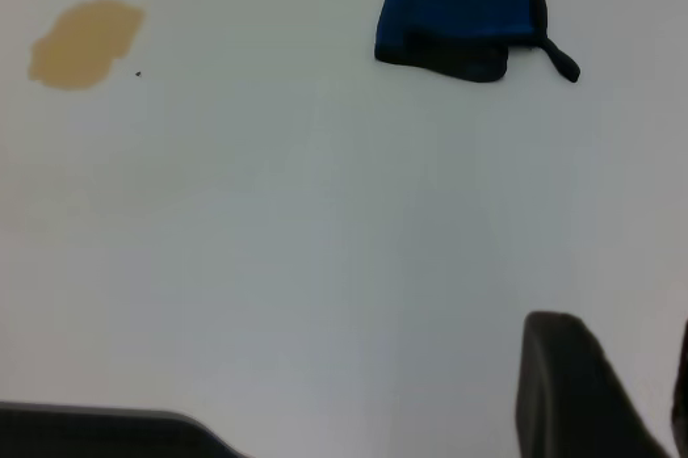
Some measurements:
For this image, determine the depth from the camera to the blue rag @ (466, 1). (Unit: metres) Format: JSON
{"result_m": 0.612}
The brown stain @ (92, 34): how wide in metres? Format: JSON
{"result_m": 0.092}
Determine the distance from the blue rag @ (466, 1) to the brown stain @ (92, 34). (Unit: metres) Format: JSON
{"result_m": 0.291}
